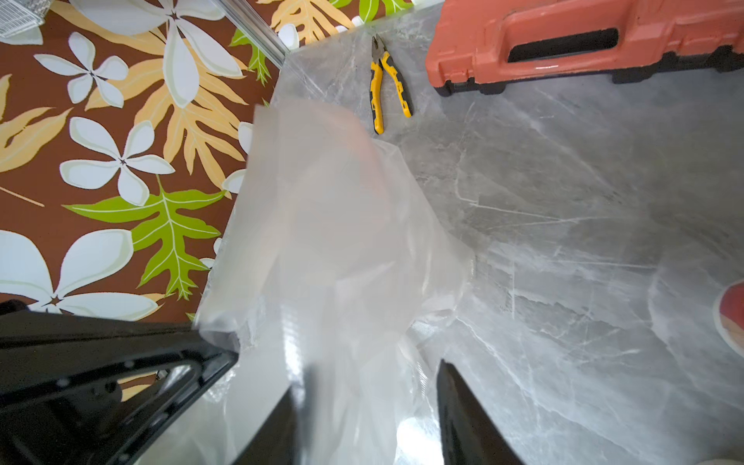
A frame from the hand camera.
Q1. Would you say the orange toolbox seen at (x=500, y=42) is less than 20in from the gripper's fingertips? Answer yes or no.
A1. Yes

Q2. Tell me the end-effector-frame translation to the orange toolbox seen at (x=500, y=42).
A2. Right 5.1in / up 5.1in / forward 10.1in

